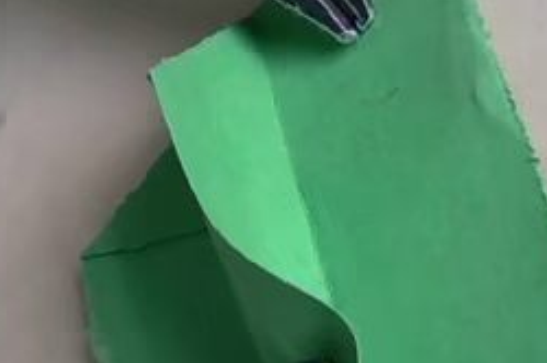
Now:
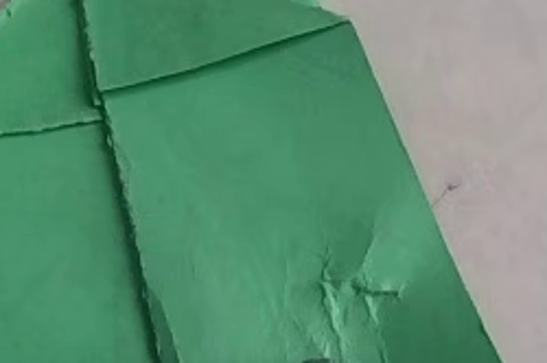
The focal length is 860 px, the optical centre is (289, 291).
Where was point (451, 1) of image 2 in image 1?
out of view
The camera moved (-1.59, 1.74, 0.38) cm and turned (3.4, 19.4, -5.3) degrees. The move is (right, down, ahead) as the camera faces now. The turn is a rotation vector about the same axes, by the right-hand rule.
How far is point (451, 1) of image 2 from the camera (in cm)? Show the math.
Match in image 1: out of view, so can't triangulate
Estimated depth: about 13.6 cm
